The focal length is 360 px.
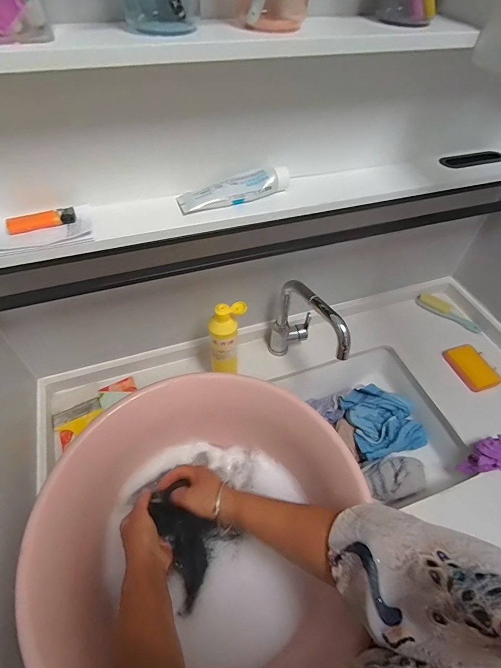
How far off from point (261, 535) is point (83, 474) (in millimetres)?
267

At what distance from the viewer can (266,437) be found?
620 millimetres

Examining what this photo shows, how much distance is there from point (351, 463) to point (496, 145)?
2.168 feet

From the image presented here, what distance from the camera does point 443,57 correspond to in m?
0.460

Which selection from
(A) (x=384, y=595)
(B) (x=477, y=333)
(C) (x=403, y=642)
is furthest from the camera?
(B) (x=477, y=333)

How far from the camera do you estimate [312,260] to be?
3.741 feet

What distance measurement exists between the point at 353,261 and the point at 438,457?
60.8 cm

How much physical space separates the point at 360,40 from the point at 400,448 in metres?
0.711

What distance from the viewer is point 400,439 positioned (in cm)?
76.5

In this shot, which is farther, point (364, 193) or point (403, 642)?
point (364, 193)

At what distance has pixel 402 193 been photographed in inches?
22.34

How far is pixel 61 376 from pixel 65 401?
2.08 inches

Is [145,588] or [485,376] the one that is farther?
[485,376]

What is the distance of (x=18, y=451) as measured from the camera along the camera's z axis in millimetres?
585

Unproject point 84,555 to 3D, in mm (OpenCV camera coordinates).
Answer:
(-221, 295, 478)

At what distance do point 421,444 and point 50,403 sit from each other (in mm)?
771

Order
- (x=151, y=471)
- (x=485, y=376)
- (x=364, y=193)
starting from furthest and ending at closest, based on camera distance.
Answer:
(x=485, y=376) → (x=364, y=193) → (x=151, y=471)

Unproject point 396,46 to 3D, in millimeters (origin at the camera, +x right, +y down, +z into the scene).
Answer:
(187, -368, 460)

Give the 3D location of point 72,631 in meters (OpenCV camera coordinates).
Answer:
(-0.202, 0.336, 0.406)

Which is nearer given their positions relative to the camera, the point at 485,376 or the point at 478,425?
the point at 485,376

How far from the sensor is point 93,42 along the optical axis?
1.182 feet

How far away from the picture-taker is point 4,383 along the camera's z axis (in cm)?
60.1

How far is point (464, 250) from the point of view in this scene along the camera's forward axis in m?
0.959
